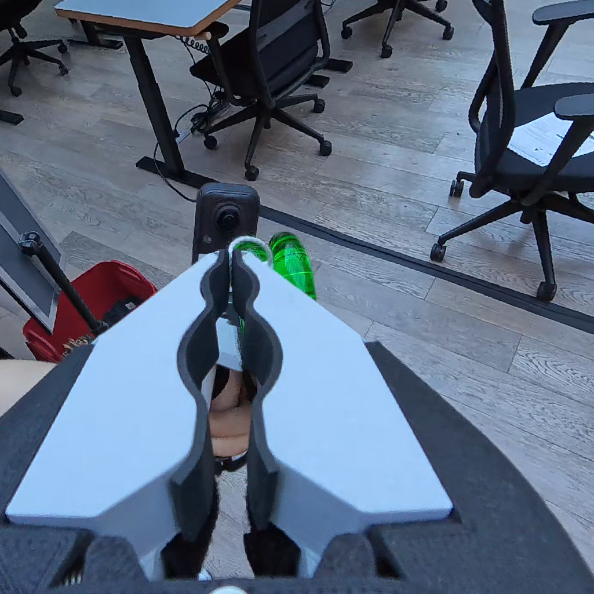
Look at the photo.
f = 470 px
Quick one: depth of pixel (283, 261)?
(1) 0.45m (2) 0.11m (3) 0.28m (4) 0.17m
(4)
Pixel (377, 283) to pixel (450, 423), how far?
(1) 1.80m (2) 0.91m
(1)
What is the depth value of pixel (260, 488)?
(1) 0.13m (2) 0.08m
(2)
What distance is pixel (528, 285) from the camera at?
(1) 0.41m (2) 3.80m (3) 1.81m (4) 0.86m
(3)
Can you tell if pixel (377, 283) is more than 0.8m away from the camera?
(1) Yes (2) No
(1)
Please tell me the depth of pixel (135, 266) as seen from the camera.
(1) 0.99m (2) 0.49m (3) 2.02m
(3)
